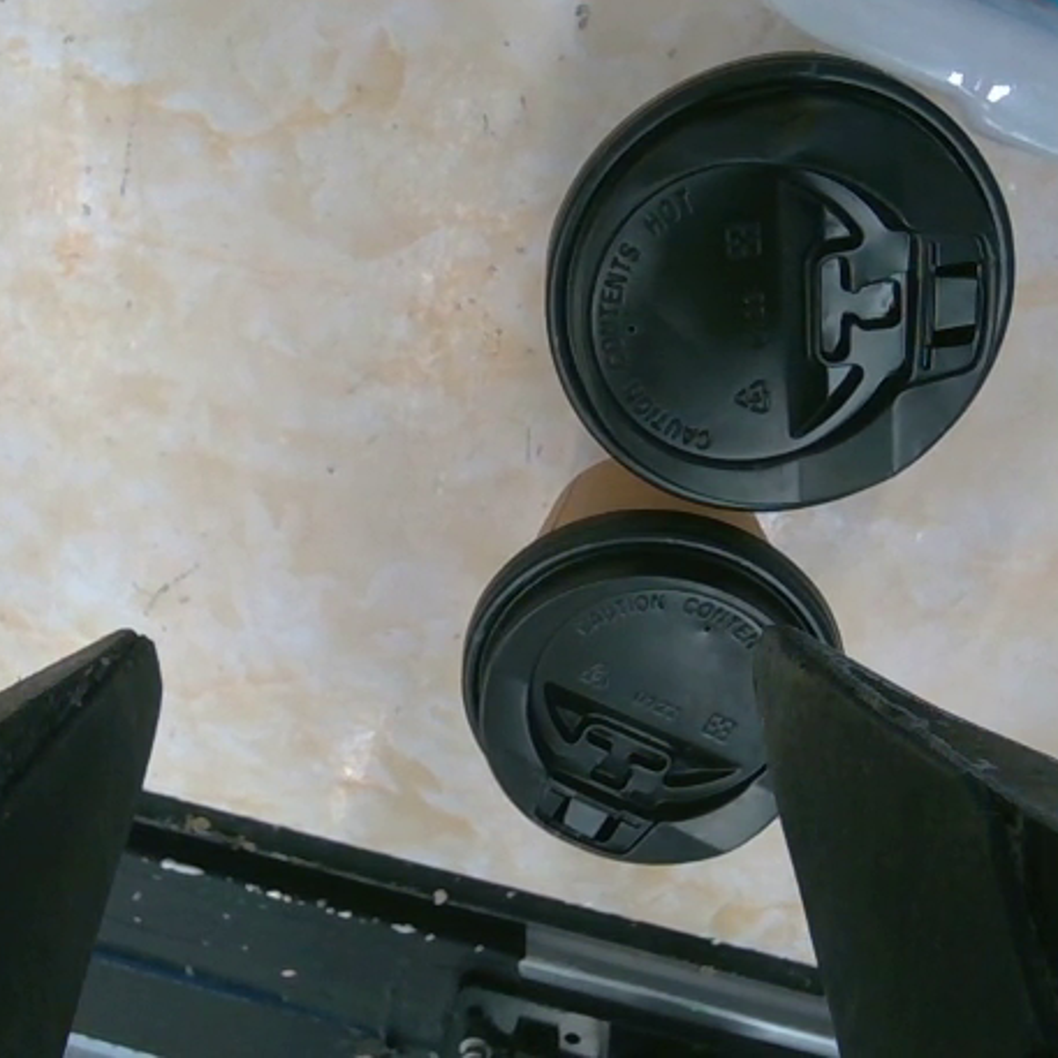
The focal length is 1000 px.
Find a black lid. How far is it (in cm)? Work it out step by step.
Position in the image: (785, 234)
Edges: (549, 282), (1010, 282)
Size in pixels = 1010 - 549 = 461 px
Physical size ≈ 8.5 cm
Distance from the camera = focal length * physical size / size in pixels = 1000 * 8.5 / 461 = 18.4 cm
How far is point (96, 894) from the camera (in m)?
0.125
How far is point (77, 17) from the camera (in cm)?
28.2
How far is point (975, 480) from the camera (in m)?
0.298
